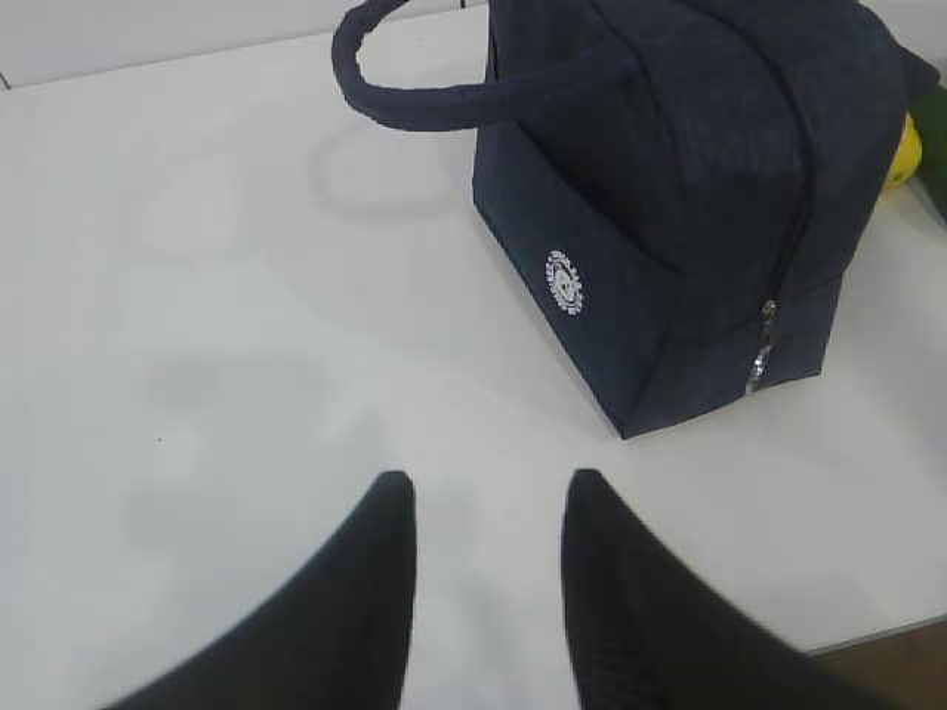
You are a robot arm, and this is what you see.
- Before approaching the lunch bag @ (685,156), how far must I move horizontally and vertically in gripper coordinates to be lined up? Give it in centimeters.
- 7.4cm right, then 4.0cm up
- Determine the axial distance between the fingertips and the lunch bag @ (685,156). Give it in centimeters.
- about 17.4cm
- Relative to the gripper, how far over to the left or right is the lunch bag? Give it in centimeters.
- 7.4cm right
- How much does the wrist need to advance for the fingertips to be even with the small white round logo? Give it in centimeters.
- about 26.6cm
